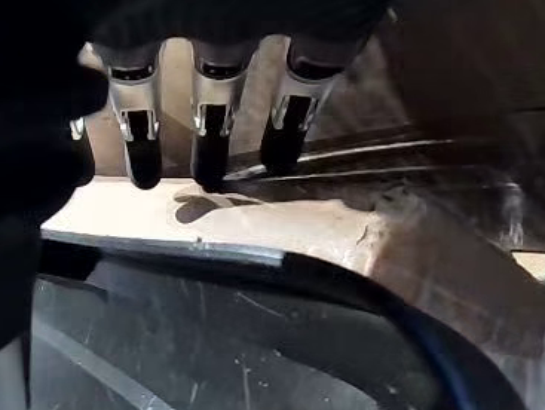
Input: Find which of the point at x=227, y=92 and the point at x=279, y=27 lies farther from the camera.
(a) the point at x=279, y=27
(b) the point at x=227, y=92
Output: b
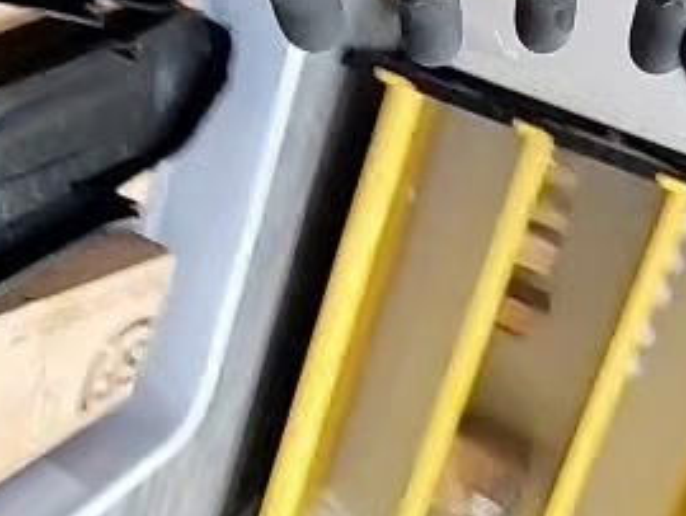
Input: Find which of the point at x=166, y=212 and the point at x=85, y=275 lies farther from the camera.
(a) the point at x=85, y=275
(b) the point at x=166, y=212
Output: b
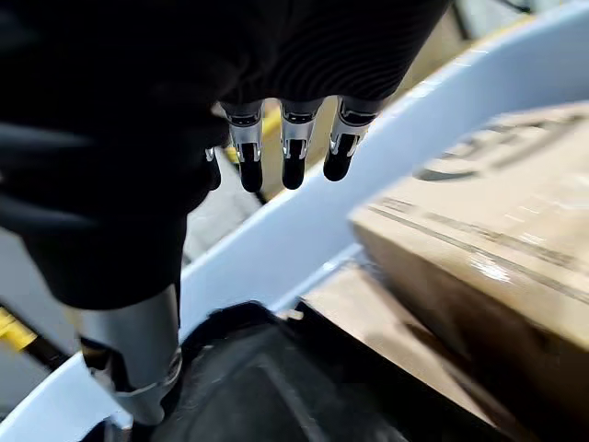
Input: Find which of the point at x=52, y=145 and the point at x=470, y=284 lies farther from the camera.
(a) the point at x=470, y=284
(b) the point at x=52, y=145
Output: a
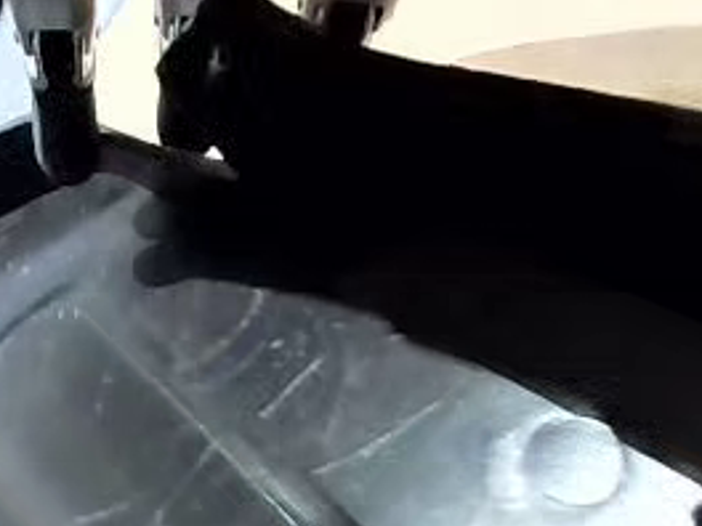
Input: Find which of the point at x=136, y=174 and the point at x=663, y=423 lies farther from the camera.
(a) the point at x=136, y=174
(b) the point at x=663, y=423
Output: a
